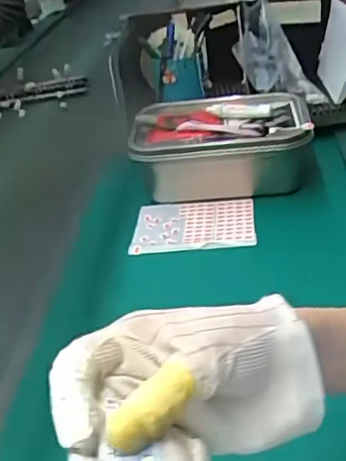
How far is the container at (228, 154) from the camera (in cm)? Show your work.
Opposite edges: (128, 150), (314, 137)
Physical size: about 25.9 cm
Apparent size = sqrt((314 - 128)^2 + (150 - 137)^2) = 186 px
Focal length: about 570 px
Distance = focal length * physical size / apparent size = 570 * 25.9 / 186 = 79.4 cm
